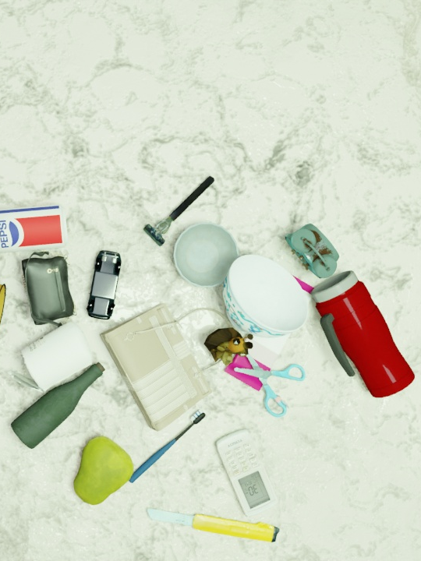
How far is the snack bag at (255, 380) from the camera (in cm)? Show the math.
Edges: (301, 280), (243, 382)
Actual size across the line of sight ≈ 19.7 cm
Size in pixels = √((301 − 243)² + (382 − 280)²) = 117 px
Focal length ≈ 720 px
Distance from the camera = focal length × actual size / size in pixels = 720 × 19.7 / 117 = 121.2 cm
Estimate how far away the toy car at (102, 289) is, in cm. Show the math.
Edges: (110, 250), (98, 318)
Actual size across the line of sight ≈ 11.3 cm
Size in pixels = √((110 − 98)² + (318 − 250)²) = 69 px
Distance from the camera = focal length × actual size / size in pixels = 720 × 11.3 / 69 = 117.9 cm
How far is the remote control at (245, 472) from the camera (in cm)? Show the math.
Edges: (230, 432), (263, 510)
Actual size across the line of sight ≈ 13.8 cm
Size in pixels = √((263 − 230)² + (510 − 432)²) = 85 px
Distance from the camera = focal length × actual size / size in pixels = 720 × 13.8 / 85 = 116.9 cm
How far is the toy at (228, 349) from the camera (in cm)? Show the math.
Edges: (204, 344), (252, 344)
Actual size across the line of sight ≈ 7.6 cm
Size in pixels = 252 − 204 = 48 px
Distance from the camera = focal length × actual size / size in pixels = 720 × 7.6 / 48 = 114.0 cm
